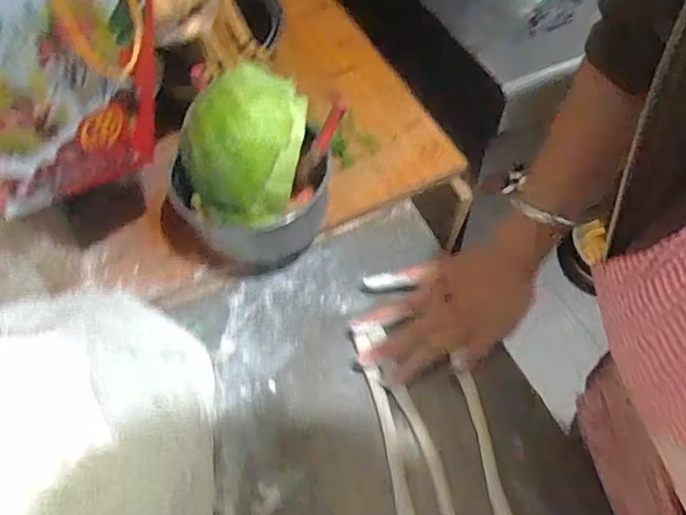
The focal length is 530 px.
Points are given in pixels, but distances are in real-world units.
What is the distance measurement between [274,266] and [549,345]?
33.95 inches

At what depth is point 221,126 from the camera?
0.460 metres

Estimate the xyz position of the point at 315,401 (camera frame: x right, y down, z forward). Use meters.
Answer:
(-0.027, 0.140, 0.516)

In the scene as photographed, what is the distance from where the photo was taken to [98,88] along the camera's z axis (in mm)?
392

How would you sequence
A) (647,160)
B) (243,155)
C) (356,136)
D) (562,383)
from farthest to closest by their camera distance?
(562,383) > (356,136) > (243,155) > (647,160)

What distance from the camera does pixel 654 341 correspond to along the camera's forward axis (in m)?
0.231

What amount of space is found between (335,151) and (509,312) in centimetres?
28.7

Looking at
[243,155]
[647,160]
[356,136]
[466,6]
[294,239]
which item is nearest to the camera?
[647,160]

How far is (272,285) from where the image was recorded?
1.898ft

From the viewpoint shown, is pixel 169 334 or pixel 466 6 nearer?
pixel 169 334

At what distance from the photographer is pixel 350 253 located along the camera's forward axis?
1.949 ft

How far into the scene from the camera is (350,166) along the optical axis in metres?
0.642

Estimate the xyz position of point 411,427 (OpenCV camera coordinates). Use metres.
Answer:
(0.064, 0.158, 0.494)

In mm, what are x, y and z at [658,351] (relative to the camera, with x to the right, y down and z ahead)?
(137, 41, 231)

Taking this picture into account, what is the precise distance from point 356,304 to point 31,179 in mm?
317

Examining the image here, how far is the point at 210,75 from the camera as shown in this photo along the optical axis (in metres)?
0.585

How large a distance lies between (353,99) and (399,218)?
188 mm

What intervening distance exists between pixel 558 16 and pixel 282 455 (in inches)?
31.20

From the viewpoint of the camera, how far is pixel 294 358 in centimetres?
53.6

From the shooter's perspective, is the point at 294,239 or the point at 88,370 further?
the point at 294,239

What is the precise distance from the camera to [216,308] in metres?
0.572

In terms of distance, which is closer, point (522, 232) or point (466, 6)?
point (522, 232)

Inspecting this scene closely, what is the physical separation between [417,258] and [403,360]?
12.8cm
